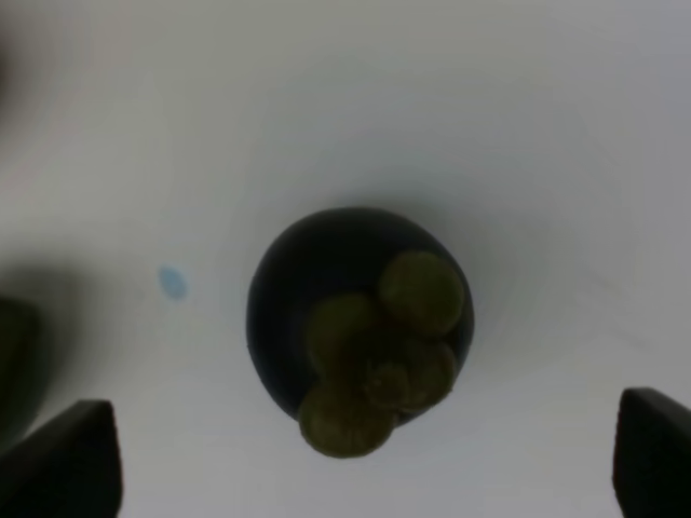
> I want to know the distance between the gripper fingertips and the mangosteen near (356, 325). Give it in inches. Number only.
1.6
